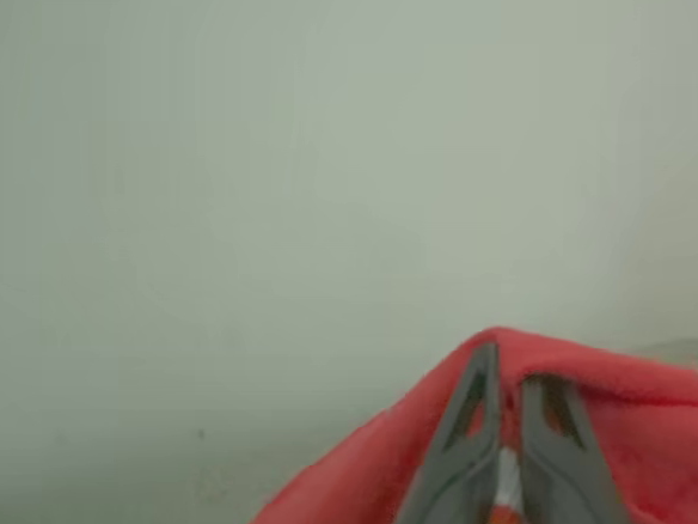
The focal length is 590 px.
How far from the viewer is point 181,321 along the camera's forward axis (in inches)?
16.17

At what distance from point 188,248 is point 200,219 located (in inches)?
0.77

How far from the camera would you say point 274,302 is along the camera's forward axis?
42.8cm

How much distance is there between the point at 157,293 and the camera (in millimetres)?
400

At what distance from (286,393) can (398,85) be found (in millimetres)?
237

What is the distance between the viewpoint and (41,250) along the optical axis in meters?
0.374

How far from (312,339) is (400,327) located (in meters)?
0.072

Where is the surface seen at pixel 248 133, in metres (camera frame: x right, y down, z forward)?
(-0.057, -0.075, 0.383)

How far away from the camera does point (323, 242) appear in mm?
423

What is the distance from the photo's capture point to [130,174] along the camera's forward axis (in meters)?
0.373

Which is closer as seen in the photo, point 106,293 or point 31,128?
point 31,128

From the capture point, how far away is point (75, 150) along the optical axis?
14.21 inches

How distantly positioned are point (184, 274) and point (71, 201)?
0.071m

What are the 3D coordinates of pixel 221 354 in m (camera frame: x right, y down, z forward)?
(-0.086, 0.065, 0.430)

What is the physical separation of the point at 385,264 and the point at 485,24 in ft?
0.589

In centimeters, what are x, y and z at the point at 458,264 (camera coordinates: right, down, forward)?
(8.8, 0.1, 47.1)

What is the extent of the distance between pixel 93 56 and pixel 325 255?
0.168 meters

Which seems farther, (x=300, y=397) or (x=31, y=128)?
(x=300, y=397)

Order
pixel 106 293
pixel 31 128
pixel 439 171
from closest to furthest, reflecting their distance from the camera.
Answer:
pixel 31 128, pixel 106 293, pixel 439 171

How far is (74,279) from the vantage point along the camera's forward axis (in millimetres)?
385

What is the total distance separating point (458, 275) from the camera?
0.475 meters

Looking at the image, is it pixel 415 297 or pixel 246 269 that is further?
pixel 415 297

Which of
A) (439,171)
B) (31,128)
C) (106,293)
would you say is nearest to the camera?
(31,128)
